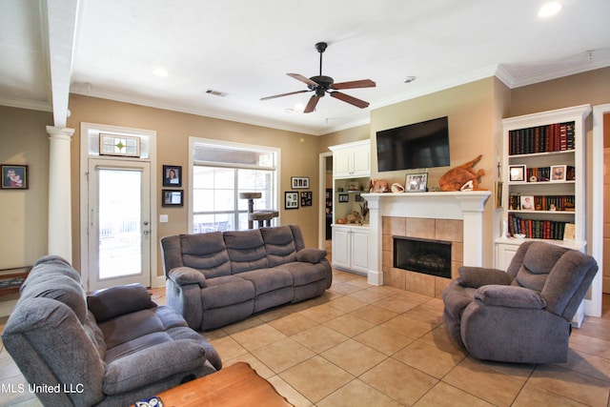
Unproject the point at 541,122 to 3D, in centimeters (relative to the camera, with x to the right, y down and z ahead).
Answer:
(292, -100, 364)

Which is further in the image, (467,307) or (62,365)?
(467,307)

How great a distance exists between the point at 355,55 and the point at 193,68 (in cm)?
197

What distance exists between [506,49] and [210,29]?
3.09m

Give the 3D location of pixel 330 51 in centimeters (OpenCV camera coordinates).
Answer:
(28, -166, 324)

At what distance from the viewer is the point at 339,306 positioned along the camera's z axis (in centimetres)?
395

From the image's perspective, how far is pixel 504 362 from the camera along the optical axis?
8.57ft

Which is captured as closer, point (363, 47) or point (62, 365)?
point (62, 365)

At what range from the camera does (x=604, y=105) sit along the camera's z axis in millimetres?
3430

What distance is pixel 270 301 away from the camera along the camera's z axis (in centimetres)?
372

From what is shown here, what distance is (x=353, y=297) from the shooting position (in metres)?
4.27

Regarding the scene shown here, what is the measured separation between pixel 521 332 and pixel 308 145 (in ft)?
17.4

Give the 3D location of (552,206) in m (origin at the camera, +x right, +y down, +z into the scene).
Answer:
(3.04, 0.04, 3.64)

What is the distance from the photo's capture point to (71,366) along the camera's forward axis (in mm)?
1308

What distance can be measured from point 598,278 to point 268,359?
12.9 feet

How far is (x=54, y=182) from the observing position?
3873 millimetres

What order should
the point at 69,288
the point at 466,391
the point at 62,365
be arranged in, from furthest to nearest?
the point at 466,391
the point at 69,288
the point at 62,365

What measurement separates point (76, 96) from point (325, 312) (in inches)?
179

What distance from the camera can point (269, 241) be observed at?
4.45m

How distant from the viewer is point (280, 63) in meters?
3.51

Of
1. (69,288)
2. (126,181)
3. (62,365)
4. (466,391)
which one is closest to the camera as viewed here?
(62,365)

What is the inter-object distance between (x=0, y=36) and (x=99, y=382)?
10.5ft
